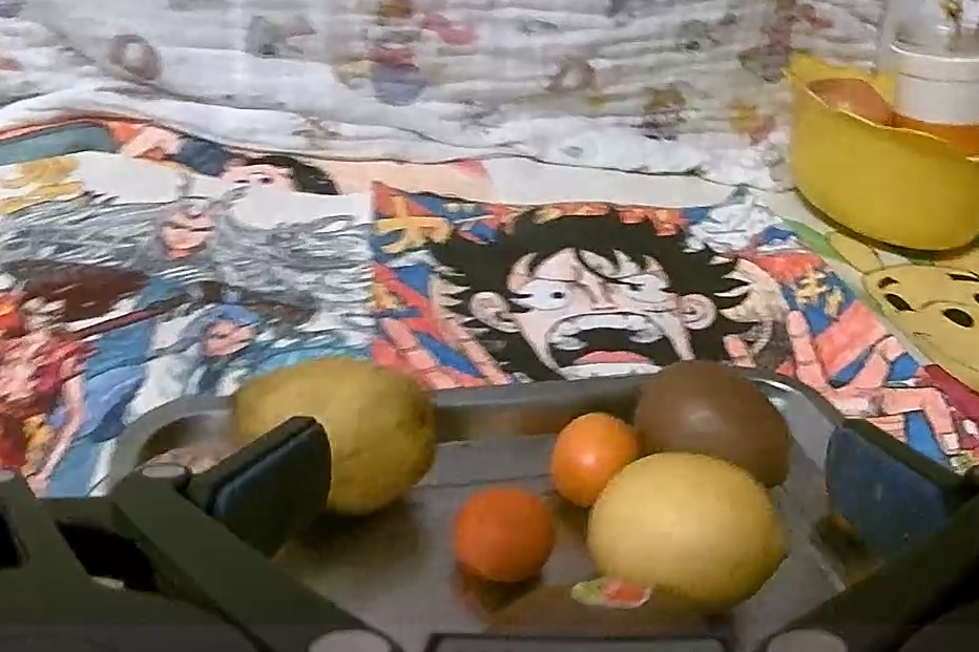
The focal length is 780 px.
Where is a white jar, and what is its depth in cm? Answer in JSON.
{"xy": [942, 79], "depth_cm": 48.8}
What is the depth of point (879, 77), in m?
0.659
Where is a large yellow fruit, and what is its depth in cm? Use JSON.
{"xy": [685, 525], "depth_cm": 22.2}
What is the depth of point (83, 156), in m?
0.416
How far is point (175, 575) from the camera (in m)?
0.070
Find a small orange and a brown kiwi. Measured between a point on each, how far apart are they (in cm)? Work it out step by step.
Small orange: pixel (594, 459), depth ≈ 27.5 cm
Brown kiwi: pixel (711, 420), depth ≈ 27.7 cm
Offset in the image plane ≈ 4.5 cm
Depth offset = 27.7 - 27.5 = 0.2 cm
Total distance = sqrt(offset in the image plane^2 + depth offset^2) = sqrt(4.5^2 + 0.2^2) = 4.5 cm
